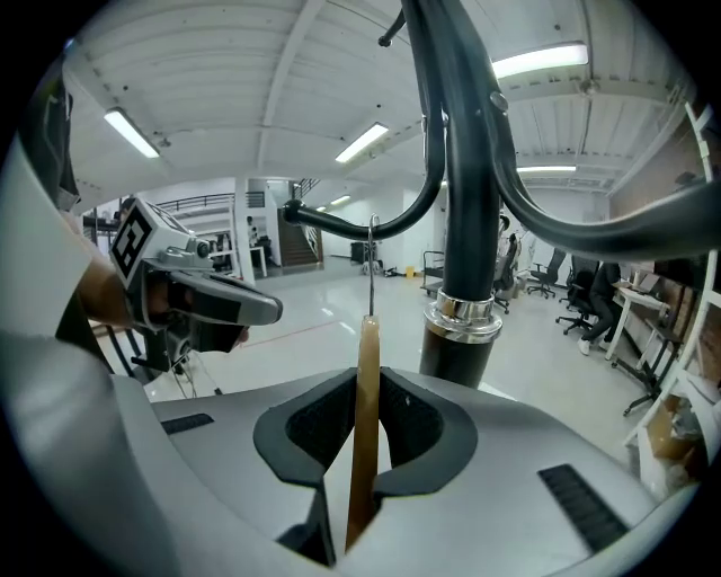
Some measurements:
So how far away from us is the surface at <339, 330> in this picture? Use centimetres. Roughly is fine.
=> 207 centimetres from the camera.
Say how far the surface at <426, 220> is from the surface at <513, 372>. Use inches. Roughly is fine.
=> Roughly 170 inches.
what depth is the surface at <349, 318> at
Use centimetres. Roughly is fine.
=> I'd say 238 centimetres.
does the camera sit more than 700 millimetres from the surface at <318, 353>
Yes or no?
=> Yes.
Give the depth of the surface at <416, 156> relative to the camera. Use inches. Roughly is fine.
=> Its depth is about 118 inches.
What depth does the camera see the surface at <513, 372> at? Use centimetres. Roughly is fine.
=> Approximately 111 centimetres.
